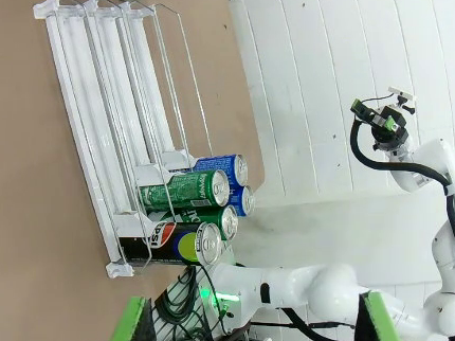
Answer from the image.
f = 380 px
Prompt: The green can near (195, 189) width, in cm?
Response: 4.6 cm

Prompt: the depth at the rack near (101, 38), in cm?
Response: 52.4 cm

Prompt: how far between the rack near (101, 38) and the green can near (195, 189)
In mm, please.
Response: 260 mm

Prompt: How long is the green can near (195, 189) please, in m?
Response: 0.130 m

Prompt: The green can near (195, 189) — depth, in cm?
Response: 51.7 cm

